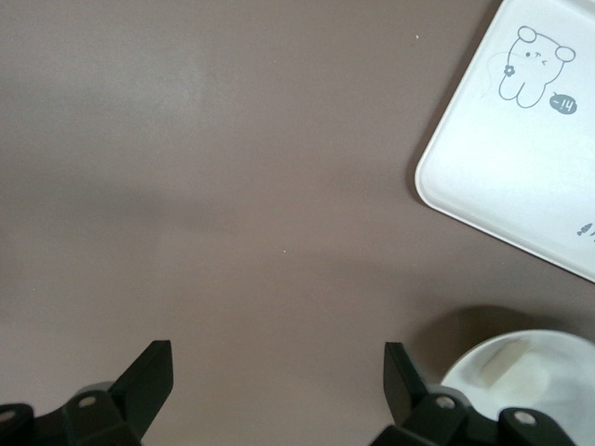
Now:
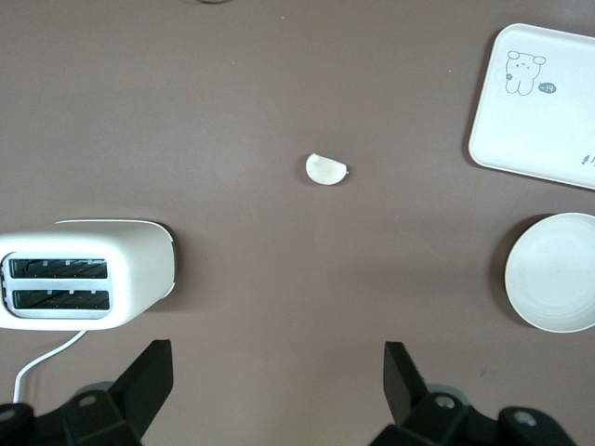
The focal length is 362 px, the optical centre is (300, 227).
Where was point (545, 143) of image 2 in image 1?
[533, 191]
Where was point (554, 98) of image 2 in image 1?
[569, 124]
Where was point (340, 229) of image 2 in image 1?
[196, 249]
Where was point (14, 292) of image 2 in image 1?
out of view
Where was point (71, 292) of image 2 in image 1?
out of view
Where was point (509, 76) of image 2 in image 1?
[509, 70]
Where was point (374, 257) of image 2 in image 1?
[240, 300]
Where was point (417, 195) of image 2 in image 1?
[322, 225]
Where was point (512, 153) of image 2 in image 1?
[480, 195]
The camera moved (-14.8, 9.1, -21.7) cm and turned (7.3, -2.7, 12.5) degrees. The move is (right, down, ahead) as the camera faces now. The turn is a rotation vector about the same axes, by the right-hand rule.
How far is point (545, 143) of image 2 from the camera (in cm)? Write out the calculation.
In image 1: (533, 191)
Lens distortion: small
With the camera's turn undone = (533, 191) rotated by (-7.3, 2.7, -12.5) degrees = (546, 184)
Shift in y = 184 - 143 = 41 px
Pixels from centre = 184 - 227 = -43 px
Depth = (focal length · move down - pixels from centre · move ahead) / shift = (362 · 9.1 - (-43) · (-21.7)) / 41 = (3294.2 - 933.1) / 41 = 2361.1 / 41 = 57.6 cm
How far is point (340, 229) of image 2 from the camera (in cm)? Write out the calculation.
In image 1: (196, 249)
Lens distortion: small
With the camera's turn undone = (196, 249) rotated by (-7.3, 2.7, -12.5) degrees = (225, 316)
Shift in x = 225 - 340 = -115 px
Pixels from centre = 225 - 300 = -75 px
Depth = (focal length · move right - pixels from centre · move ahead) / shift = (362 · (-14.8) - (-75) · (-21.7)) / (-115) = (-5357.6 - 1627.5) / (-115) = -6985.1 / (-115) = 60.7 cm
